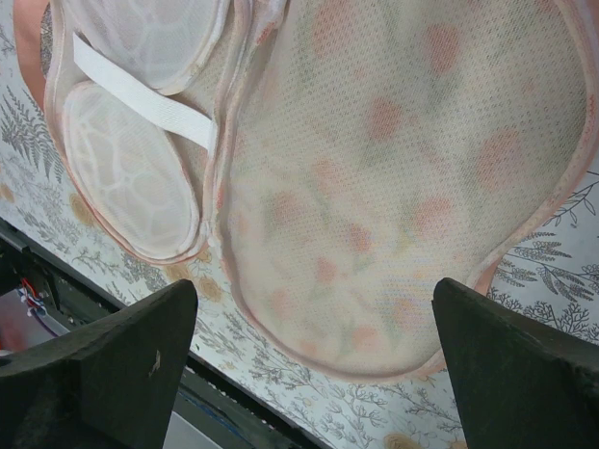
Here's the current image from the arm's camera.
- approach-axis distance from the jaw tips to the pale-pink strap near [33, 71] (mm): 242
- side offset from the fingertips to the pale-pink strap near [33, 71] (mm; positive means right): -235
